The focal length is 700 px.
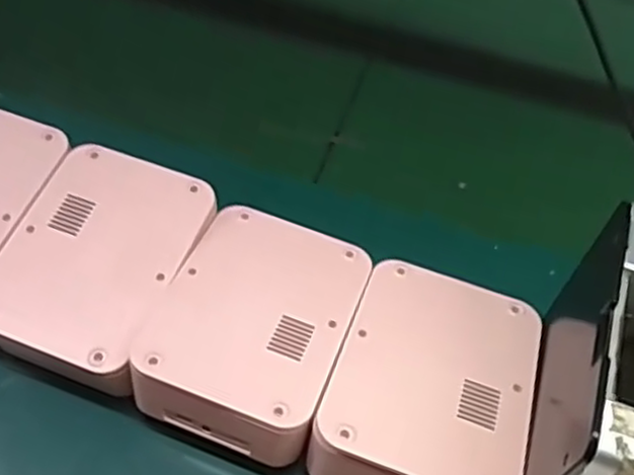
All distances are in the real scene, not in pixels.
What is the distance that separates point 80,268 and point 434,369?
7.80 inches

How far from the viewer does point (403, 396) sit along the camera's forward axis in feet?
1.142

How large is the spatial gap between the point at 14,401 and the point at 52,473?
0.048 metres

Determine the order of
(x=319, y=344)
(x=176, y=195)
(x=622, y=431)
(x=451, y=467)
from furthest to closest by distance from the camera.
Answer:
(x=176, y=195) → (x=319, y=344) → (x=451, y=467) → (x=622, y=431)

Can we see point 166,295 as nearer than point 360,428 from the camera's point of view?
No

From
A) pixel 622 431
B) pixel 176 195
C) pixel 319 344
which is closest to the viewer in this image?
pixel 622 431

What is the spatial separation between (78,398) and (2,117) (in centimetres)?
18.0

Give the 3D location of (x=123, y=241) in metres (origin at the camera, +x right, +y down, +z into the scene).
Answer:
(-0.109, 0.002, 0.392)

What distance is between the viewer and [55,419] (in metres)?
0.379

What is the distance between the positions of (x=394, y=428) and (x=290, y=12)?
0.624 metres

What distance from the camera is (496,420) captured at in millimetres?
343

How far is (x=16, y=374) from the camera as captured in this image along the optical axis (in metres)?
0.395

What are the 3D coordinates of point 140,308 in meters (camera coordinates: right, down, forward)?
(-0.094, 0.038, 0.370)

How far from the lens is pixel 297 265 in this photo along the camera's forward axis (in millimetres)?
400

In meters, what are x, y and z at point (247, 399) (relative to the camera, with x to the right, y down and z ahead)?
(-0.034, 0.078, 0.338)

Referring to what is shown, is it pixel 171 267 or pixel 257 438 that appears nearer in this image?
pixel 257 438

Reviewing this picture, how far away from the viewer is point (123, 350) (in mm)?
356

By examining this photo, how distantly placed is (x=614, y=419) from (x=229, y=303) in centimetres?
20.0

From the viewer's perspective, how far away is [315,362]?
14.03 inches

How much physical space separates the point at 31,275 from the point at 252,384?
0.459 ft

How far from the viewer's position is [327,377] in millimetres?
351

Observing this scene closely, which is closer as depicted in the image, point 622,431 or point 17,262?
point 622,431

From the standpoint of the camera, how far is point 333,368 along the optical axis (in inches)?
13.98
